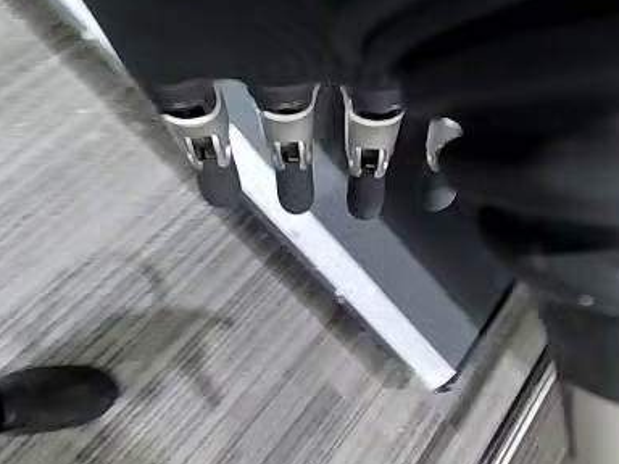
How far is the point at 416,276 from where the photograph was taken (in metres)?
0.55

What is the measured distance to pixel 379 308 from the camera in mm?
542

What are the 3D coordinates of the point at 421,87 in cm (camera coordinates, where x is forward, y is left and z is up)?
(6.2, -1.4, 1.8)

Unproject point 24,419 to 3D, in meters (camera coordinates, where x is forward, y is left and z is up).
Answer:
(0.507, 0.269, -0.181)

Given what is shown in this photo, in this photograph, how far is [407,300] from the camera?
53.8cm

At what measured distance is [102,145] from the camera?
1.979 feet

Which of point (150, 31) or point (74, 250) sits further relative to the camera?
point (74, 250)

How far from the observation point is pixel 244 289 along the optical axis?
0.63 m

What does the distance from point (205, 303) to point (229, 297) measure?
2.9cm

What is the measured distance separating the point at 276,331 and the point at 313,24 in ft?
1.93

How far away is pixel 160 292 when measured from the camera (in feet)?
1.96

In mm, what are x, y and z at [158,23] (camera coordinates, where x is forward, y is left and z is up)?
(86, 23, 33)

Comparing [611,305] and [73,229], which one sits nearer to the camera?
[611,305]

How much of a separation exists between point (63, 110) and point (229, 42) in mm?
576

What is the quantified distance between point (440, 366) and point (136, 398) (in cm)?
34.1

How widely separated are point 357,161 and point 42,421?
47.9cm

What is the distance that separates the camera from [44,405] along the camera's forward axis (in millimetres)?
514

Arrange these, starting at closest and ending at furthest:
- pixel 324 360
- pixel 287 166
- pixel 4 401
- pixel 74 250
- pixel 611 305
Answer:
pixel 611 305 → pixel 287 166 → pixel 4 401 → pixel 74 250 → pixel 324 360

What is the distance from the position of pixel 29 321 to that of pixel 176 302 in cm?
14.2

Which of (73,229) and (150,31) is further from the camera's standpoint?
(73,229)

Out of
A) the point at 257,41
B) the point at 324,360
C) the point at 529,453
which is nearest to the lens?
the point at 257,41

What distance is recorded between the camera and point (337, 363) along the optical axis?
2.163 ft

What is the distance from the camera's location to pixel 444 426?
703 mm
